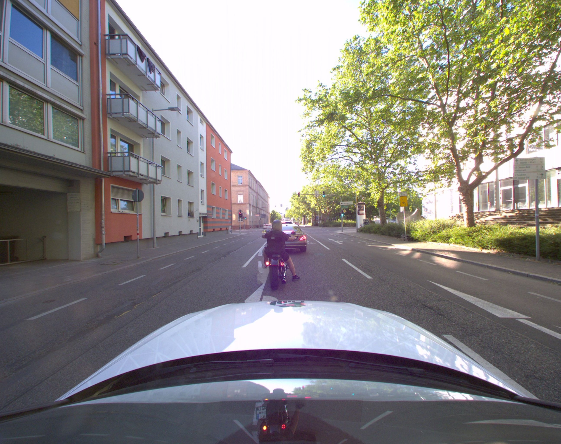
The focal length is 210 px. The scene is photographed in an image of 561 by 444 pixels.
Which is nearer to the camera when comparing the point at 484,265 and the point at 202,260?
the point at 484,265

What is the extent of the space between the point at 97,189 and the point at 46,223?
2394mm

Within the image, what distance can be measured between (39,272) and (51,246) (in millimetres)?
2980

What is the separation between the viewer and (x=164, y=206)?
50.1 feet

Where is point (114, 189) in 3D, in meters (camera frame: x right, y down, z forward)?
(-8.73, -1.57, 10.75)

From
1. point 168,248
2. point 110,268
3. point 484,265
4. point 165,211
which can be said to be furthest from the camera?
point 165,211

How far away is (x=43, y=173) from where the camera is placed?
7.52m

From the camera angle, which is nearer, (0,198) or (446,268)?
(446,268)

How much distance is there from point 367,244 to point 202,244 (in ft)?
38.6

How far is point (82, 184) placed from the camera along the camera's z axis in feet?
29.4

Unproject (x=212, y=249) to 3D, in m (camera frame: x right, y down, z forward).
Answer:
(-4.48, 1.74, 13.01)

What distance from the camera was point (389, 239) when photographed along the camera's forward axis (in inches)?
649

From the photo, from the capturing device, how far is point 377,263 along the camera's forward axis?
24.8ft

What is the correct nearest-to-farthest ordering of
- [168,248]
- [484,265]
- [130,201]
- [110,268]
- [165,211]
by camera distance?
[484,265] → [110,268] → [130,201] → [168,248] → [165,211]

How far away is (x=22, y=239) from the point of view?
9.07 meters

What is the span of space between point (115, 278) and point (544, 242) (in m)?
14.3

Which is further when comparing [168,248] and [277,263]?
[168,248]

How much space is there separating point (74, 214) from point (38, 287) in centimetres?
454

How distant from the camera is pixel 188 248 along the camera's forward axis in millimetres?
13309

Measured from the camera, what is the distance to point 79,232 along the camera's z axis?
8856 mm

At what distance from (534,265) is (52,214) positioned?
1815 cm

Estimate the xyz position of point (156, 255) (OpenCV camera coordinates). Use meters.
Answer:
(-6.43, 1.72, 10.53)

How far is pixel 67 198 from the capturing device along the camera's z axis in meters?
9.01
